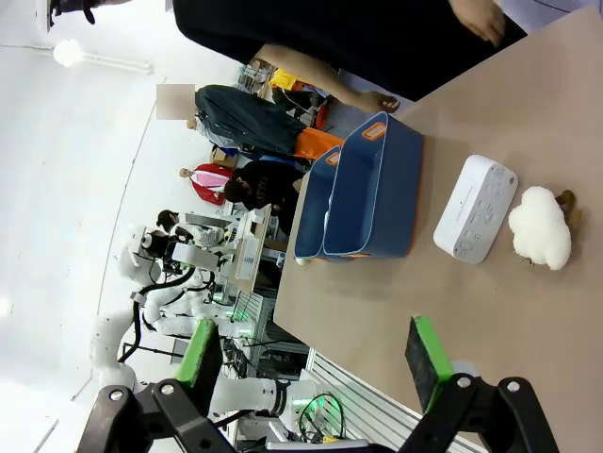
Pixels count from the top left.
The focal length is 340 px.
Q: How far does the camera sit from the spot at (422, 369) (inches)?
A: about 5in
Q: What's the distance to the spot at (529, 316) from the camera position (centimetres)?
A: about 33cm
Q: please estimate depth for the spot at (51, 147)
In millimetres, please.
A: about 4120mm
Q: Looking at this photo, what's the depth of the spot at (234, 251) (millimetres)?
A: about 2558mm
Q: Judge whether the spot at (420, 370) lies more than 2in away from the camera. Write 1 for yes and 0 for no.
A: 1
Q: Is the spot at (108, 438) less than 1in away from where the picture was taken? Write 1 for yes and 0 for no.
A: 0
